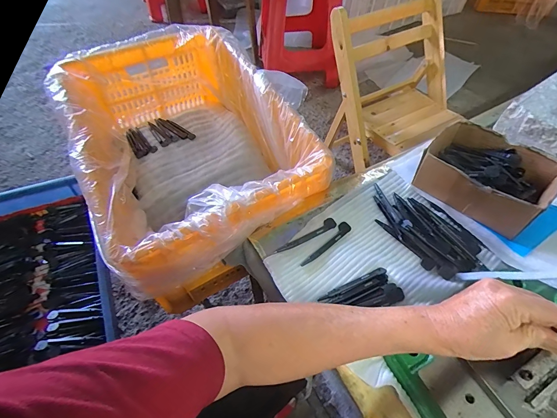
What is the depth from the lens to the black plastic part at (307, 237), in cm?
45.1
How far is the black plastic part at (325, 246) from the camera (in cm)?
44.7
